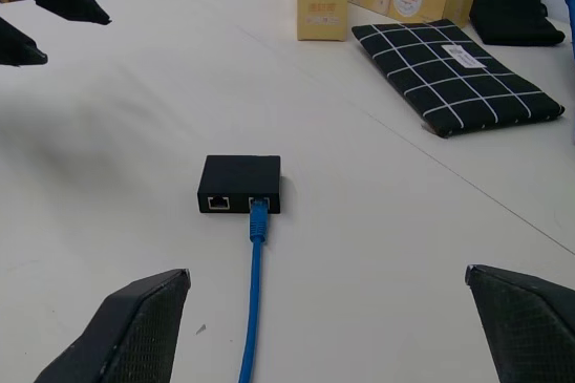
object width the small black box at (233, 179):
5 cm
the small black box at (233, 179) depth value:
28 cm
